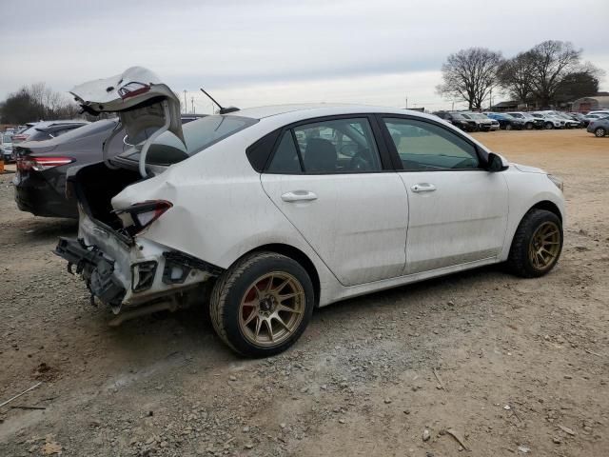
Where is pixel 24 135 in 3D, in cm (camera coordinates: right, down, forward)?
(-739, -245, 1405)

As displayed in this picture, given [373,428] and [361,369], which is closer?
[373,428]

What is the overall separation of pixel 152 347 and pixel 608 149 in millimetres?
23914

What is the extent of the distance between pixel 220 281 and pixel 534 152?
20.5 m

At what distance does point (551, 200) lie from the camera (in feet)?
16.1

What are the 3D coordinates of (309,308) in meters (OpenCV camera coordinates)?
(0.04, 0.54, 3.58)

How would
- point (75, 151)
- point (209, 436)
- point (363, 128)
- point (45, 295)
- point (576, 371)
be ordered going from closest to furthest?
point (209, 436), point (576, 371), point (363, 128), point (45, 295), point (75, 151)

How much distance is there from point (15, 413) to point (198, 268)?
1280mm

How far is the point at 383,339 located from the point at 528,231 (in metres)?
1.89

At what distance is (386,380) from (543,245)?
255 cm

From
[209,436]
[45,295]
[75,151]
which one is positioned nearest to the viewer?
[209,436]

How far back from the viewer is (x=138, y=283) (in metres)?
3.02

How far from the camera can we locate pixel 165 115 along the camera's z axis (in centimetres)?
333

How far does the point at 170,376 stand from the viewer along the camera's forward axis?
131 inches

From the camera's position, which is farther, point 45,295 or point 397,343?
point 45,295

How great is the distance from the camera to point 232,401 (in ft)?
9.95

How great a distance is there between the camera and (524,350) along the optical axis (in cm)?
355

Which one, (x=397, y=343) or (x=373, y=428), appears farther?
(x=397, y=343)

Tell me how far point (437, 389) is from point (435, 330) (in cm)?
82

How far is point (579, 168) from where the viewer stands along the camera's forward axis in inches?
563

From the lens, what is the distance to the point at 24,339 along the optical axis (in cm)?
388

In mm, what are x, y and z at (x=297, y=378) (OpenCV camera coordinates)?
(-44, 917, 3260)

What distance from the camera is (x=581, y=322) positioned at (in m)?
3.98
